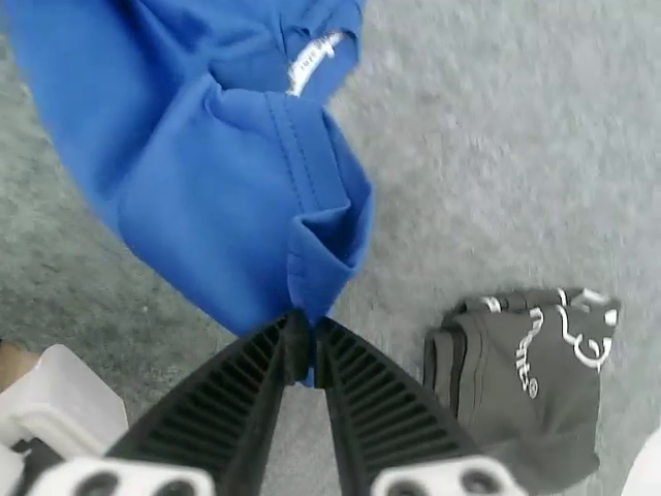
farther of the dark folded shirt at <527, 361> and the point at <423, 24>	dark folded shirt at <527, 361>
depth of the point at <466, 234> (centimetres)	31.1
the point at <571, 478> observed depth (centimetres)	35.7
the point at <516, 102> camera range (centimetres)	32.3
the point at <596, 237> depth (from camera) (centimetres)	37.1
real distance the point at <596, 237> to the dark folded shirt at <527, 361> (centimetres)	12.1
